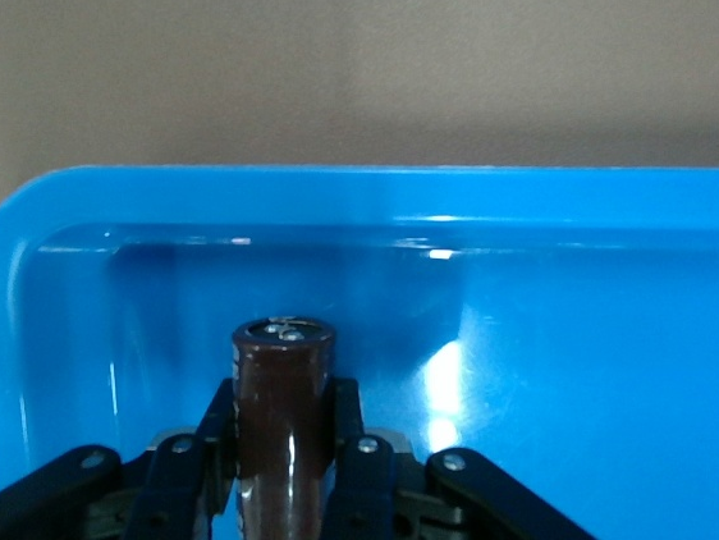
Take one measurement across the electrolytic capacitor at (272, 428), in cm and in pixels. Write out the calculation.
Physical size ≈ 2.7 cm
Endpoints: (236, 428), (333, 428)
Size in pixels = 333 − 236 = 97 px
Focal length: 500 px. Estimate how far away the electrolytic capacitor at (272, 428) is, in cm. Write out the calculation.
Distance from the camera = focal length × physical size ÷ size in pixels = 500 × 2.7 ÷ 97 = 13.9 cm
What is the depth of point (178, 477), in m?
0.10
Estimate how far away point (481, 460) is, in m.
0.11
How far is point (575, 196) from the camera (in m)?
0.12
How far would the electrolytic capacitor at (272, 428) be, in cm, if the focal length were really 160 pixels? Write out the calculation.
Distance from the camera = focal length × physical size ÷ size in pixels = 160 × 2.7 ÷ 97 = 4.5 cm
